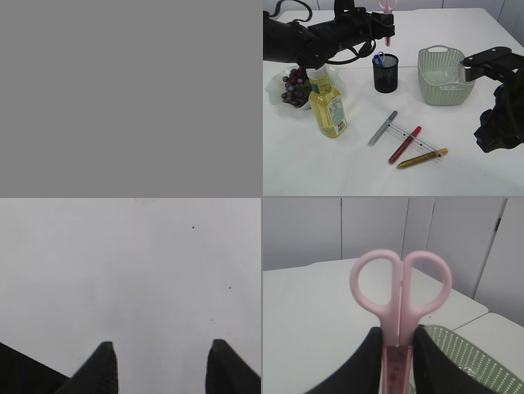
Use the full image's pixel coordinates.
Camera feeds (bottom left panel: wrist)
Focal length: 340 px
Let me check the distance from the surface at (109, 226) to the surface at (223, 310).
4.6 in
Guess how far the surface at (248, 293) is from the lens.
10.8 in
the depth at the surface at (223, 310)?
11.1 in
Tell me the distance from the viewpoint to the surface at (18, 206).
11.1 in
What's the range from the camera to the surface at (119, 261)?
11.1 in
